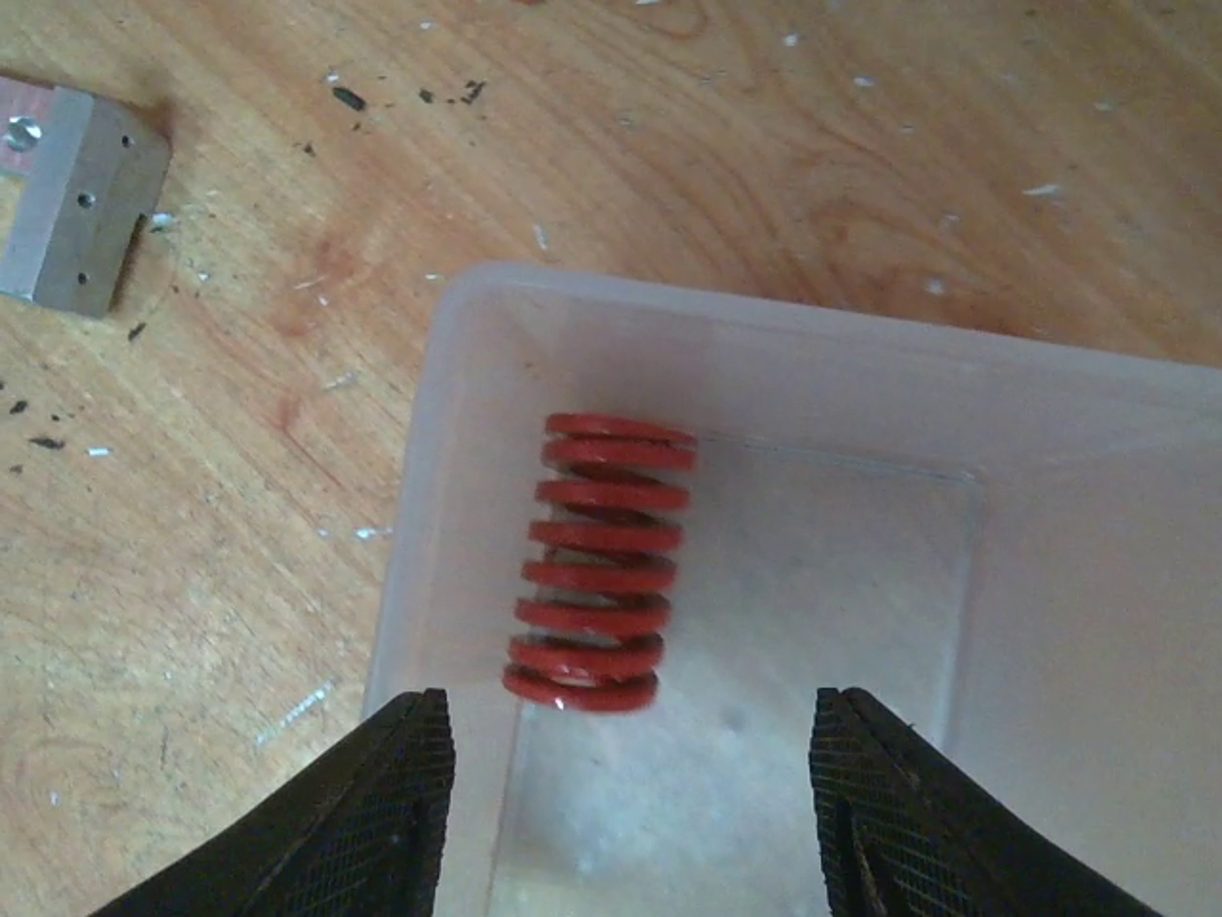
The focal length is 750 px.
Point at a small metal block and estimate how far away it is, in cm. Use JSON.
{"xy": [67, 191], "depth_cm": 15.2}
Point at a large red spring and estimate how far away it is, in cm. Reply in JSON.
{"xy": [589, 560], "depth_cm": 13.6}
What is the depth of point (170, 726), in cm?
16.3
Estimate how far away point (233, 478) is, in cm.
16.5
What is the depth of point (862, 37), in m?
0.16
